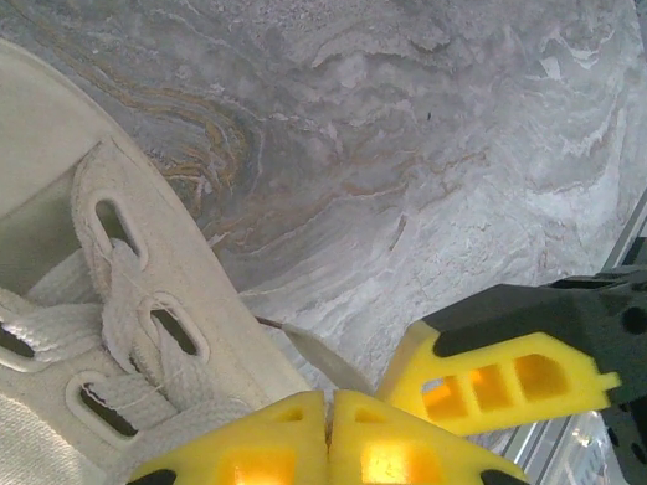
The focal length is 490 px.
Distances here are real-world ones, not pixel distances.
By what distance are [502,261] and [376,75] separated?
16.9cm

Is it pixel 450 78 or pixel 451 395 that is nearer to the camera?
pixel 451 395

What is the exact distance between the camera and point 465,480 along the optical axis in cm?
6.1

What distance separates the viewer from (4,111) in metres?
0.116

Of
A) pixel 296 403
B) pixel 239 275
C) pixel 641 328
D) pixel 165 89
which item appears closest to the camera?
pixel 296 403

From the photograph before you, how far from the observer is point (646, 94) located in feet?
1.820

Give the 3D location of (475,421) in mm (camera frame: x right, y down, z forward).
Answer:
(36, 43, 117)

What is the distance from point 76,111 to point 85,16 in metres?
0.065

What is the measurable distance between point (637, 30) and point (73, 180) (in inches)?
24.58

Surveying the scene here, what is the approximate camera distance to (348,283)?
256 mm

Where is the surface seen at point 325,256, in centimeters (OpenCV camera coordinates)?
(0.1, 0.7, 24.6)

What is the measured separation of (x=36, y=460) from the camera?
123 mm

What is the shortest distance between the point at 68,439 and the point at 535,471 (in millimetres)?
378

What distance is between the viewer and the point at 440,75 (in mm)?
306

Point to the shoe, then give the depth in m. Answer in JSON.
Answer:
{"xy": [35, 350], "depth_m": 0.114}

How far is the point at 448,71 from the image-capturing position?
31.2cm

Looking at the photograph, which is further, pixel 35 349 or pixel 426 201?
pixel 426 201

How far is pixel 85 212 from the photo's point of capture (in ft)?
0.402
